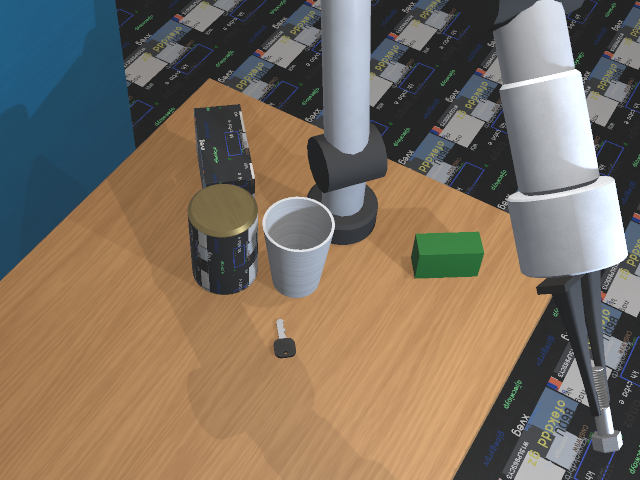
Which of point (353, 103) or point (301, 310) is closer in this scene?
point (353, 103)

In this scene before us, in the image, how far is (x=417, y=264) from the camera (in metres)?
1.086

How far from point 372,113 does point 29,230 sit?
0.984 meters

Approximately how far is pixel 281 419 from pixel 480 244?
0.301m

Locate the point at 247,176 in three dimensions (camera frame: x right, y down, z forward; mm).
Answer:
(-82, -72, 1092)

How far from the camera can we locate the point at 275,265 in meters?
1.038

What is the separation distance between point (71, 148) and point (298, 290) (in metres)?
0.492

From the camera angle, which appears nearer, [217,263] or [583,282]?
[583,282]

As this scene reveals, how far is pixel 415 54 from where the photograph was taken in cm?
229.4

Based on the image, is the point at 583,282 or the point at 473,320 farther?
the point at 473,320

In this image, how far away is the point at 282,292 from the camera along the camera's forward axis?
42.43 inches

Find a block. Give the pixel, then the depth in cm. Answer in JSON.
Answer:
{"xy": [447, 255], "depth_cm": 107.6}

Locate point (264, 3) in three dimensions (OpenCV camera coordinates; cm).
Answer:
(-13.7, -58.5, 238.8)

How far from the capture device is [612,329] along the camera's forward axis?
5.965 feet

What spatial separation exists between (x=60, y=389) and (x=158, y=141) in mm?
367

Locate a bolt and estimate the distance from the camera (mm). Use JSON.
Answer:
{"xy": [604, 424], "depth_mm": 696}

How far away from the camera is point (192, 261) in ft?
3.489

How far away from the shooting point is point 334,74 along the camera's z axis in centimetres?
98.1

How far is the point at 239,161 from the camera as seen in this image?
1.106 m
